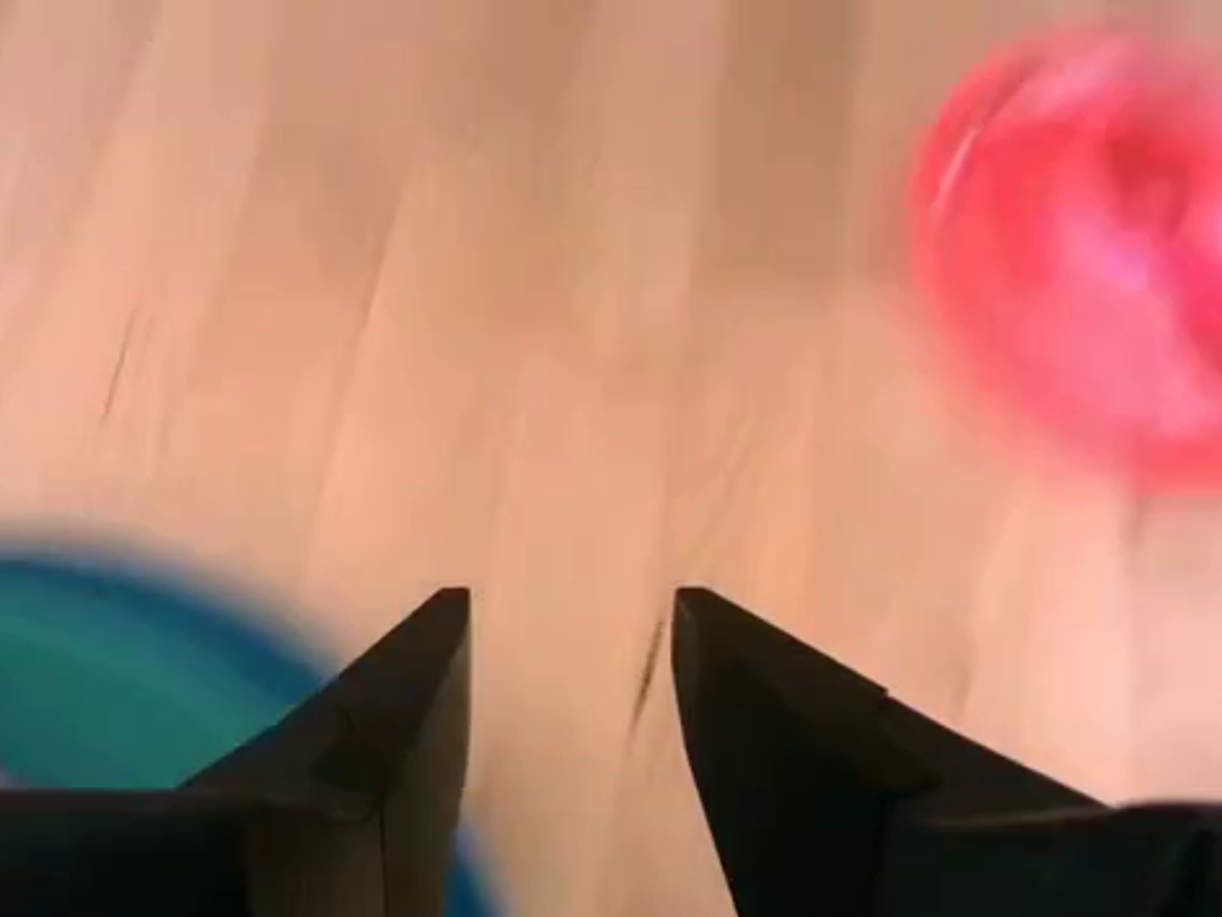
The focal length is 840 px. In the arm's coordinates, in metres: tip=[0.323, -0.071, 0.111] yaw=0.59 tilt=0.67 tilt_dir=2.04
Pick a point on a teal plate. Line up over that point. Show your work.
Teal plate: at (60, 664)
Spot straight below the gripper: (488, 687)
Error right in the image ≈ -0.111 m
Error up in the image ≈ 0.005 m
Image right, in the arm's axes = (cos(yaw), sin(yaw)) = (cos(0.59), sin(0.59)) = (0.831, 0.556)
Image up, in the arm's axes = (-sin(yaw), cos(yaw)) = (-0.556, 0.831)
Move = error right * image right + error up * image up = -0.111 * (0.831, 0.556) + 0.005 * (-0.556, 0.831) = (-0.095, -0.058) m
Goal = tip + move = (0.323, -0.071) + (-0.095, -0.058) = (0.228, -0.129) m
Distance to move = sqrt((-0.095)^2 + (-0.058)^2) = 0.111 m
Lined up before the move (within 0.02 m)? 0.111 >= 0.02, so no
